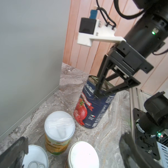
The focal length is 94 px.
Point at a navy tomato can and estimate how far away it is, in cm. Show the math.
Position in the image: (95, 104)
Edge pixels: (80, 96), (106, 110)
Apparent size = sqrt((106 - 80)^2 + (110 - 96)^2) = 30 px
Real size ≈ 6.9 cm
Distance = focal length * real size / apparent size = 94 * 6.9 / 30 = 21.6 cm
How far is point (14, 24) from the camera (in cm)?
17.1
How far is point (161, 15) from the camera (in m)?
0.143
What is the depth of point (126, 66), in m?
0.149
